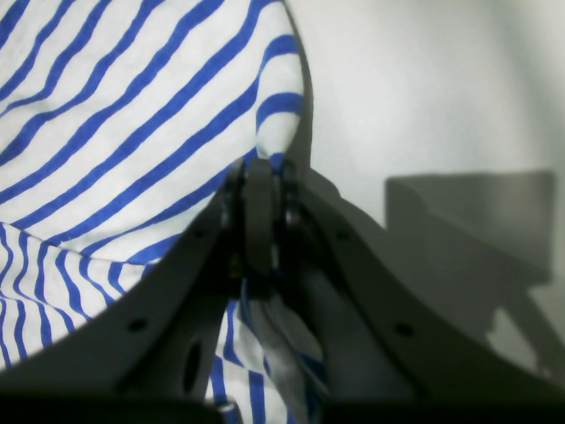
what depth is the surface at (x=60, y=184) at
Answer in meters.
Its depth is about 0.157 meters.
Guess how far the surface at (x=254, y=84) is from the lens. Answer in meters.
The camera is 0.120 meters from the surface at (x=254, y=84).
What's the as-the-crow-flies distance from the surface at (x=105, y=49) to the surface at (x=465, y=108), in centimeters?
approx 15.0 centimeters
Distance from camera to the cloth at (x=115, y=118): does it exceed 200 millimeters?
No
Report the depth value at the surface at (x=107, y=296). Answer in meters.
The surface at (x=107, y=296) sits about 0.154 meters away.
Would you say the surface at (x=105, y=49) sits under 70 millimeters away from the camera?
No
